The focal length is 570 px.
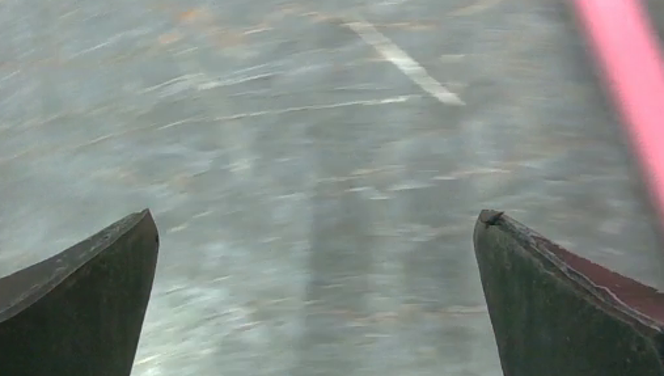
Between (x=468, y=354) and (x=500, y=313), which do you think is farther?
(x=468, y=354)

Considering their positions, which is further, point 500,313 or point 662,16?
point 662,16

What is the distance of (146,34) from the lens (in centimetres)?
27.2

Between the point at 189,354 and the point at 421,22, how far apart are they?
0.602 feet

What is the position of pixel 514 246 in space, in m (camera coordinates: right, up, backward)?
(0.039, -0.013, -0.123)

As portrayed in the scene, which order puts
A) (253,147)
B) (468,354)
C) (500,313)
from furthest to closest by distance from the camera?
(253,147)
(468,354)
(500,313)

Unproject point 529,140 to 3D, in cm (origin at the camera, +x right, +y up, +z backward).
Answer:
(8.9, 2.1, -25.5)

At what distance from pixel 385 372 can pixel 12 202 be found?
0.184 m

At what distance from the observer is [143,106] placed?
0.265 m

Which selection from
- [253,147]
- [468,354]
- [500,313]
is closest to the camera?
[500,313]

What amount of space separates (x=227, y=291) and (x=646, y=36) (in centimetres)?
22.3

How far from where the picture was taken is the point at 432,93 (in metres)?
0.261

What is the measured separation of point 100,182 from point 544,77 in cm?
21.0

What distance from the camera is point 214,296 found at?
0.246m

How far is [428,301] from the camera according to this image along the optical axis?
0.243 meters

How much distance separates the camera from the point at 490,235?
0.461ft

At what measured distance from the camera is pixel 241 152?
0.849 feet

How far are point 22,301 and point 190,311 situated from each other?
0.536 ft

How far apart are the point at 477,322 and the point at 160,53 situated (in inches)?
7.51

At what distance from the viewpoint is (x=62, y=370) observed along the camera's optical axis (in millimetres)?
96

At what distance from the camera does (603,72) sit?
26.0 centimetres

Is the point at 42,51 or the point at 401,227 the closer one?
the point at 401,227

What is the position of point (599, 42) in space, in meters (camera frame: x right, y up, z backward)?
(0.124, 0.068, -0.262)
